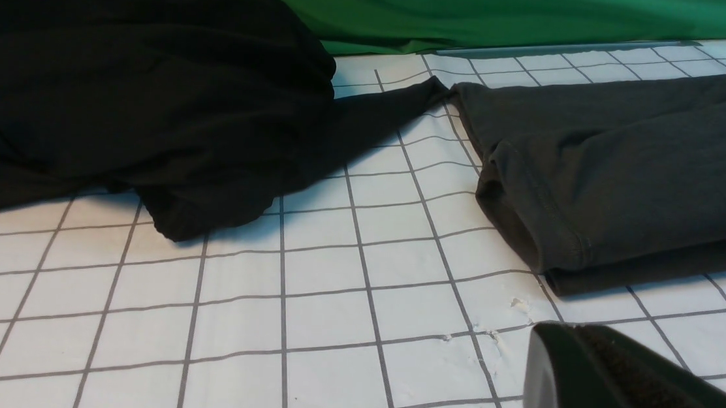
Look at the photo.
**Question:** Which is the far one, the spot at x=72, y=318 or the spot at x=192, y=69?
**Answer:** the spot at x=192, y=69

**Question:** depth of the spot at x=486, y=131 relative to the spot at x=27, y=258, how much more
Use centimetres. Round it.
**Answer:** 11 cm

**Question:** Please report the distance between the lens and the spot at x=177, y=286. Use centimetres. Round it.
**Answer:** 33 cm

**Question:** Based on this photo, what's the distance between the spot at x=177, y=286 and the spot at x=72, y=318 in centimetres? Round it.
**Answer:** 5 cm

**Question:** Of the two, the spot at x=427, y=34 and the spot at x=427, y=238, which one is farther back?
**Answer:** the spot at x=427, y=34

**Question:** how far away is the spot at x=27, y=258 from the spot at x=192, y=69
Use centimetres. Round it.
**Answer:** 15 cm

